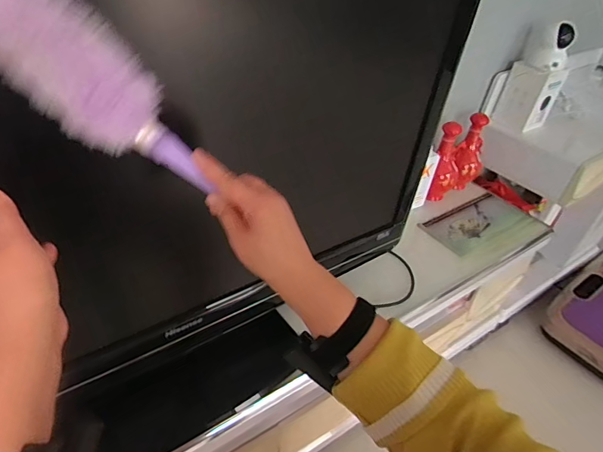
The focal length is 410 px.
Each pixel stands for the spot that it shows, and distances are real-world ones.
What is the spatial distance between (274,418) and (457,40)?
2.421ft

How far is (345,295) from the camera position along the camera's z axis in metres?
0.415

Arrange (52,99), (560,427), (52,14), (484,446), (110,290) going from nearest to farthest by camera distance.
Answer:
(52,14)
(52,99)
(484,446)
(110,290)
(560,427)

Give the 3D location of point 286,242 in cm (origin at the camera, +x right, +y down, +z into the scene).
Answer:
(-1.6, 1.5, 40.2)

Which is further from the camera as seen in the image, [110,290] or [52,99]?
[110,290]

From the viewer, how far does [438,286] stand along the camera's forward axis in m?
1.252

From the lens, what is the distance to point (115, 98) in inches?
13.08

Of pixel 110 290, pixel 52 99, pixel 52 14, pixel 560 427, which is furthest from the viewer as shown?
pixel 560 427

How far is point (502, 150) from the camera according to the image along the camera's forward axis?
1.246m

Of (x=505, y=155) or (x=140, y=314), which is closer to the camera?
(x=140, y=314)

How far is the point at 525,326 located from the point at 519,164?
1.954ft

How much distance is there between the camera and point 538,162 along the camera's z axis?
46.93 inches

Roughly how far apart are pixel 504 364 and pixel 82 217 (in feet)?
4.444

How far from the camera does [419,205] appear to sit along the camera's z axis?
118.8 cm

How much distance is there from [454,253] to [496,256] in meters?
0.135

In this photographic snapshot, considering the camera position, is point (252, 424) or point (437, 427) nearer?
point (437, 427)

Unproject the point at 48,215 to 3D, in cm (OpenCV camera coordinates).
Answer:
(-48.7, -1.9, 74.1)

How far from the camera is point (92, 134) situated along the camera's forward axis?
0.339 meters

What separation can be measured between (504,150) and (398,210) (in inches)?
20.93

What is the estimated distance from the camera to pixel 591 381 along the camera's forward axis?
145.2cm

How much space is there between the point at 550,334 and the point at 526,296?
128 mm

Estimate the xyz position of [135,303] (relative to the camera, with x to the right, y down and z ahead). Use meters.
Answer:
(-0.341, 0.157, 0.823)

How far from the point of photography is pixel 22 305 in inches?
9.97
